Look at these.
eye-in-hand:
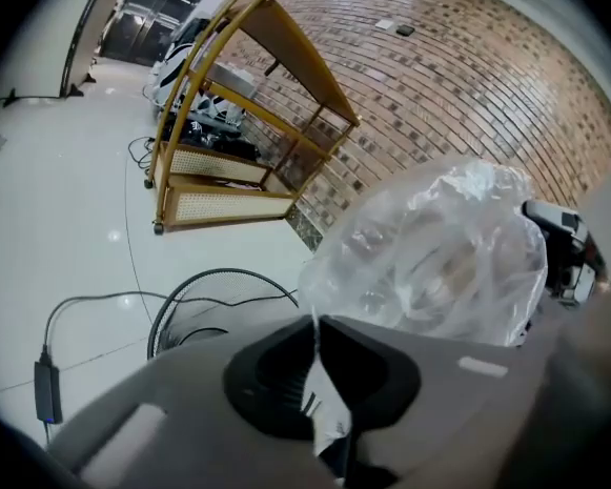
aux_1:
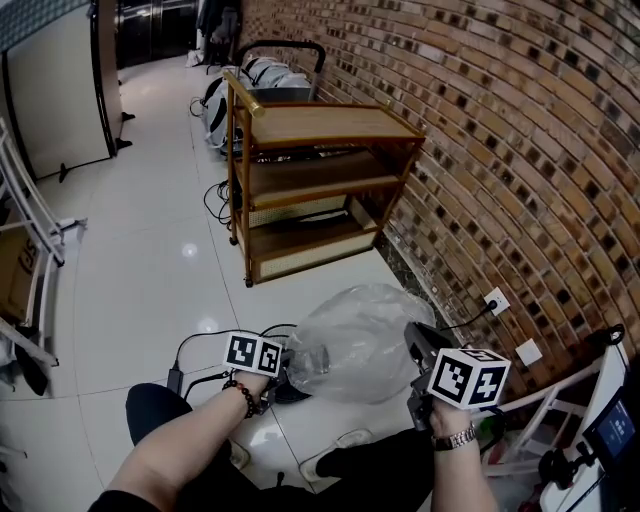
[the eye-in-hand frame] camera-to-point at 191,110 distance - 74 centimetres
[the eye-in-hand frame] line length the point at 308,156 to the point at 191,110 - 88 centimetres
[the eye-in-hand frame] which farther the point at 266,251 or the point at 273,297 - The point at 266,251
